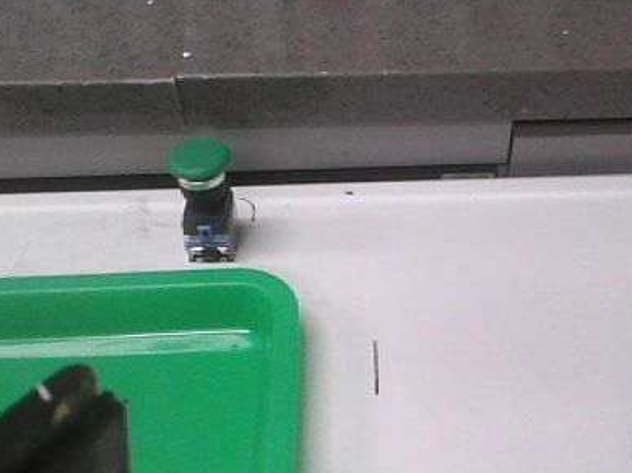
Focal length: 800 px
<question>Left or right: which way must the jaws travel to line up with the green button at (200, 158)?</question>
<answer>Left, I think.</answer>
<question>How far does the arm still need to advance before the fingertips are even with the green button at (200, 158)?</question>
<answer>I'd say 361 mm.</answer>
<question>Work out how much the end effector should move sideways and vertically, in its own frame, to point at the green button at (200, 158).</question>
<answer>It's 102 mm left and 76 mm down.</answer>
